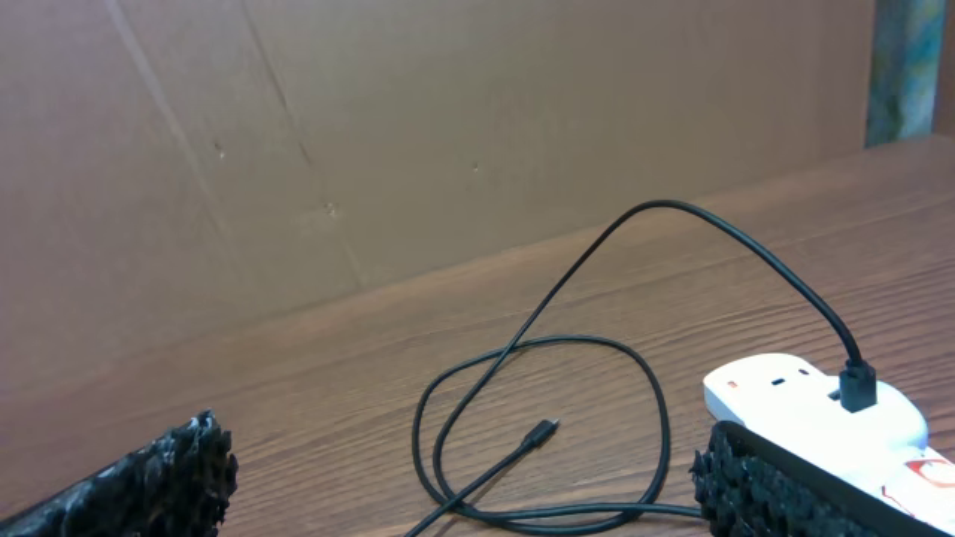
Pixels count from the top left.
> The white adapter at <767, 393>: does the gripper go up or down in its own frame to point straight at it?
down
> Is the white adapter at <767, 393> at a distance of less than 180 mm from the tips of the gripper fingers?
nope
